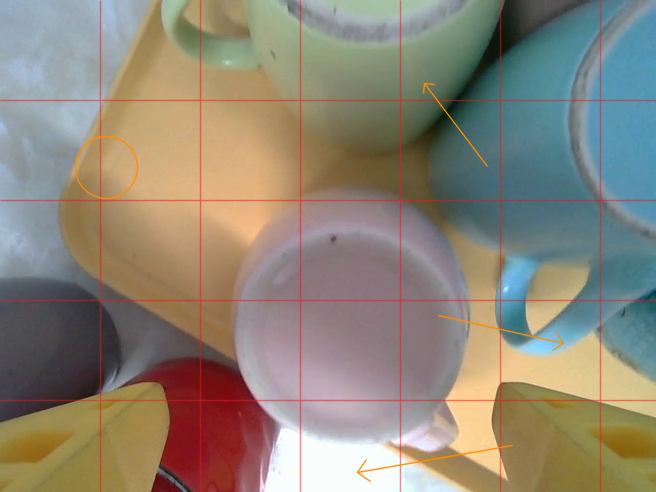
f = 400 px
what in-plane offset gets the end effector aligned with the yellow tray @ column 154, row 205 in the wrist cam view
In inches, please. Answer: left 3 inches, up 0 inches
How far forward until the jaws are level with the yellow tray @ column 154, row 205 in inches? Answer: 5 inches
